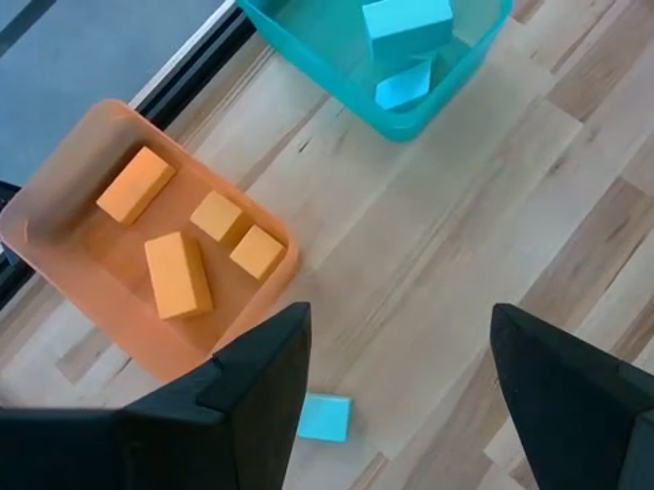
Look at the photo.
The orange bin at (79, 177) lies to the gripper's left.
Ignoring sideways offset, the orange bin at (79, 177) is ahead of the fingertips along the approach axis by 23.9 centimeters.
